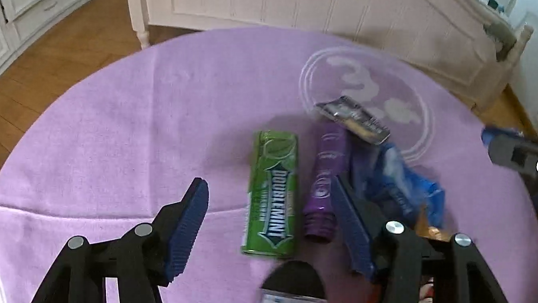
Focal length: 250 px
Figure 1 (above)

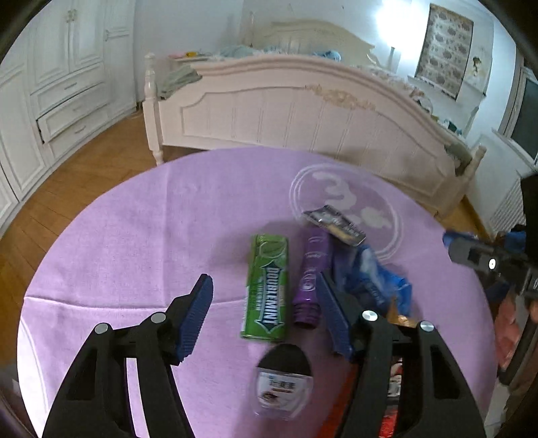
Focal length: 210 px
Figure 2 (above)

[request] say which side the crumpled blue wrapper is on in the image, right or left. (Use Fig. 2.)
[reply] Right.
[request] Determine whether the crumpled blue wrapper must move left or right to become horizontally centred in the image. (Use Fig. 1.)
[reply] Left.
